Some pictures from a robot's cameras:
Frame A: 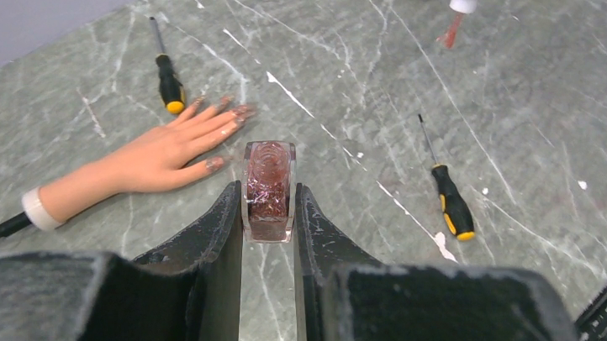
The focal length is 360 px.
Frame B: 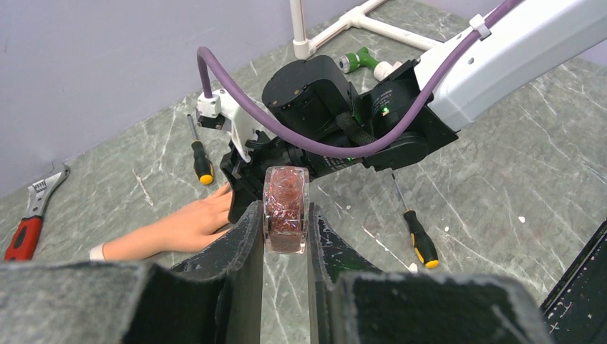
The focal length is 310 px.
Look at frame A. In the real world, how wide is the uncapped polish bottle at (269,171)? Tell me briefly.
The real-world width of the uncapped polish bottle at (269,171) is close to 18 mm.

